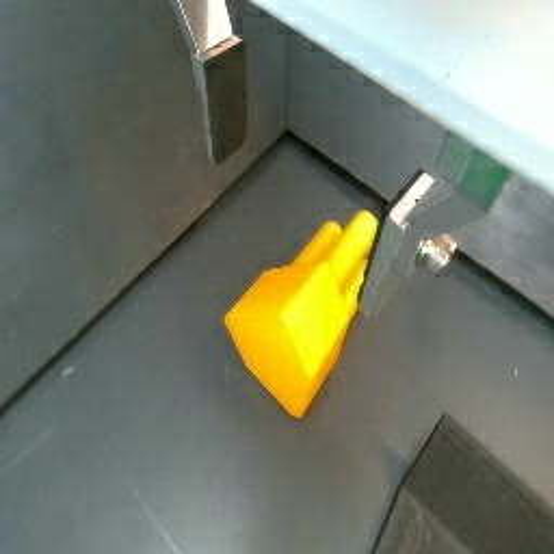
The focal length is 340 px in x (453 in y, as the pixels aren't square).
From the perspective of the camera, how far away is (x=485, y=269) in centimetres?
26.2

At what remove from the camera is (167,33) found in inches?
10.19

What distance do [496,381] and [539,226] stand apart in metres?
0.094

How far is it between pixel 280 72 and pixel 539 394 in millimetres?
288

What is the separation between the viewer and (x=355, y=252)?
8.54 inches

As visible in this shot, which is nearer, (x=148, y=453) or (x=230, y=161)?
(x=148, y=453)

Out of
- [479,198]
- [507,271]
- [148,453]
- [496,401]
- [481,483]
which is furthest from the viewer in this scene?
[507,271]

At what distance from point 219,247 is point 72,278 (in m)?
0.107

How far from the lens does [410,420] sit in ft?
0.717

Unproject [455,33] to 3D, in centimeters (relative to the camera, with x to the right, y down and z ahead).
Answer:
(3.4, -3.4, 6.2)

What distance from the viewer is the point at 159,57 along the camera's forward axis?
0.838 feet

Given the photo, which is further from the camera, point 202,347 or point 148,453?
point 202,347

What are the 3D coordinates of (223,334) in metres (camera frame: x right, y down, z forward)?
(-0.033, 0.030, 0.243)

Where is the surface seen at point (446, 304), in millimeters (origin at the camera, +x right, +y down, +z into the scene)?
(136, 14, 259)

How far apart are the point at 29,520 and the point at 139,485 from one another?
0.060 m

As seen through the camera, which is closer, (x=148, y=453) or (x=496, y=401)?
(x=148, y=453)

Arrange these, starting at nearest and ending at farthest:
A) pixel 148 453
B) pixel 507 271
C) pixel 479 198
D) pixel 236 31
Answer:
pixel 479 198
pixel 148 453
pixel 507 271
pixel 236 31

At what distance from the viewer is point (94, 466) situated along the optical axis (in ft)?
0.660

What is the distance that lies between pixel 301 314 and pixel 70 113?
7.24 inches

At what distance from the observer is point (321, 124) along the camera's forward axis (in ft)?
1.039

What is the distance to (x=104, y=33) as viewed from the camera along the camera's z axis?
23.3 centimetres

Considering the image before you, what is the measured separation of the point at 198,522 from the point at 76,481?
0.075 m

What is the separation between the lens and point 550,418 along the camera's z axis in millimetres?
222
